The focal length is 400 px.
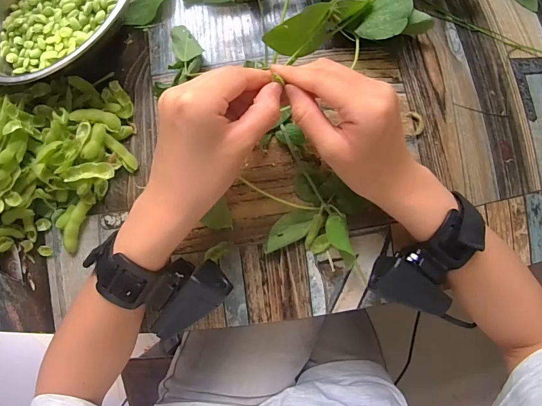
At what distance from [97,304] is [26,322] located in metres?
0.126

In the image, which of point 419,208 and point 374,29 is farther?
point 374,29

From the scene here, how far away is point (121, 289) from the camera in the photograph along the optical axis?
0.244m

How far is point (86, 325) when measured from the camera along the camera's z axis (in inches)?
10.16

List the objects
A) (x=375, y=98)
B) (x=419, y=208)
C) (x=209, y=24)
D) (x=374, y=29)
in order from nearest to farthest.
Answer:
(x=375, y=98), (x=419, y=208), (x=374, y=29), (x=209, y=24)

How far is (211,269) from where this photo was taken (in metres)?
0.279

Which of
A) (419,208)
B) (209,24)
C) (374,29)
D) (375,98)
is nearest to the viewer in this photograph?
(375,98)

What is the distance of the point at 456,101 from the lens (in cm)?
33.7

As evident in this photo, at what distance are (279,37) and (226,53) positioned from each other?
0.214ft

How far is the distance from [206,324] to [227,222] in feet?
0.292

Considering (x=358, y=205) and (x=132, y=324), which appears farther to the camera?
(x=358, y=205)

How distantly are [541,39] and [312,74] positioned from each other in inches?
12.71

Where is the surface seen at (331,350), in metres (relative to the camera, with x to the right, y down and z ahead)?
(0.077, 0.178, 0.455)

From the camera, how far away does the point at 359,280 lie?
32.2 centimetres

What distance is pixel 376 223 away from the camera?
327mm

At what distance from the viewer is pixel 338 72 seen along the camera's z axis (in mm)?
242

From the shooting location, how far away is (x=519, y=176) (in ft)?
1.092

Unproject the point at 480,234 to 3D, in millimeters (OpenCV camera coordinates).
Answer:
(153, 24, 257)

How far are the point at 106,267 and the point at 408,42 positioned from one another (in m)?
0.325

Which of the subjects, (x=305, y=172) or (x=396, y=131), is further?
(x=305, y=172)

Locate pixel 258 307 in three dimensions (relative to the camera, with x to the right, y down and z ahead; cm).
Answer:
(-0.9, 8.6, 31.8)

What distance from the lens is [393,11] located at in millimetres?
305

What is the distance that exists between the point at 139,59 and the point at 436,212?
0.937 ft
